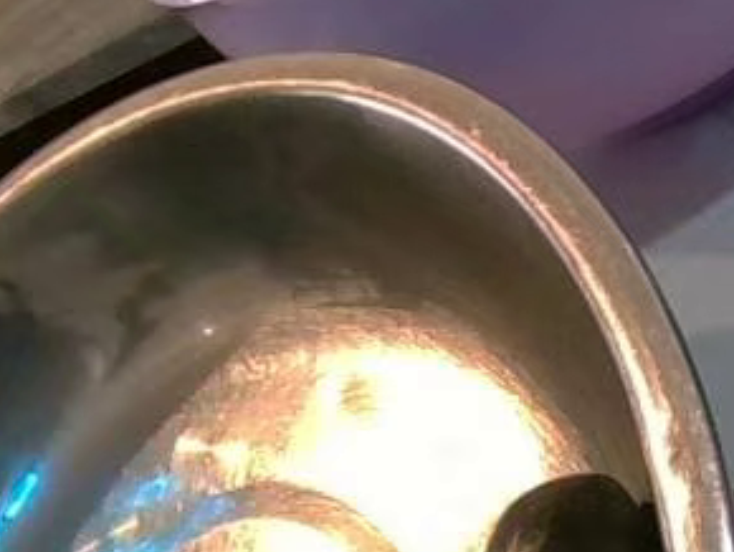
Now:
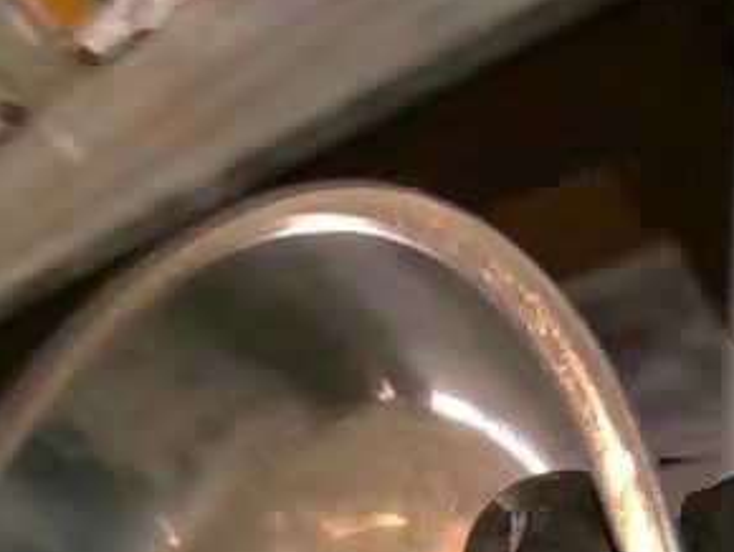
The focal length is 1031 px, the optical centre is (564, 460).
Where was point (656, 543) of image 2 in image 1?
moved
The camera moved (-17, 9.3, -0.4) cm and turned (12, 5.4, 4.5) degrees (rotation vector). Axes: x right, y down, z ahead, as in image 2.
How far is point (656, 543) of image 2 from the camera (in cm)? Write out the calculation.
Match in image 1: it moved, so can't triangulate
Estimated depth ≈ 8.2 cm
